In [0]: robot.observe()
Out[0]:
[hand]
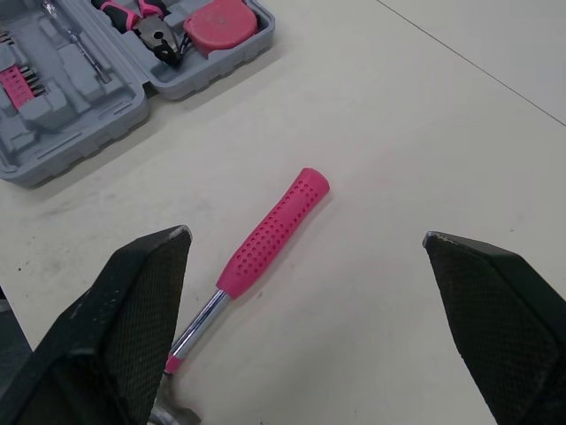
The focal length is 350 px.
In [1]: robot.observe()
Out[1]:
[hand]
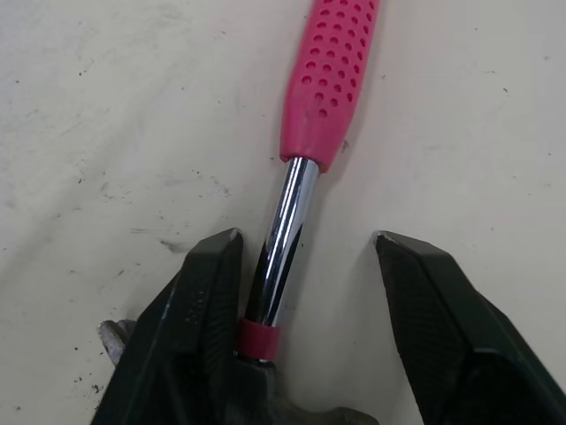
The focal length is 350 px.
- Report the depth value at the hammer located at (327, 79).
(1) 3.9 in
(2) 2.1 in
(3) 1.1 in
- 1
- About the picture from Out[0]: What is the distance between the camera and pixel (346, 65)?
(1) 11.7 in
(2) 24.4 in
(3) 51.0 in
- 1
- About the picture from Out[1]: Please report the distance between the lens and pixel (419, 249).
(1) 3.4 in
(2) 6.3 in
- 1
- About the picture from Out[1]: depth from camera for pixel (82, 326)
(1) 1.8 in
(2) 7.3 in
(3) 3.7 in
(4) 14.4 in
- 3
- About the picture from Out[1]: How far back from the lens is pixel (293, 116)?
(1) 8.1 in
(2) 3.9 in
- 2
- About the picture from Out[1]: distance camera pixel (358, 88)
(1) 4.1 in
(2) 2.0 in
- 1
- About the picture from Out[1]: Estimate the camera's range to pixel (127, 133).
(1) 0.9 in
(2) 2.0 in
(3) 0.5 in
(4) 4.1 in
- 4
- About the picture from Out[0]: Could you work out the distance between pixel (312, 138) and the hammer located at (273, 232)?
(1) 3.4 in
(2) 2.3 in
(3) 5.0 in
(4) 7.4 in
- 1
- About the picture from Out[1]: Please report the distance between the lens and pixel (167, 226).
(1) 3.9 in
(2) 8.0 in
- 1
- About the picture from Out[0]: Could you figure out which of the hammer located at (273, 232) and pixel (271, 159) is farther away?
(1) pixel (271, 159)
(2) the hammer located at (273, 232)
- 1
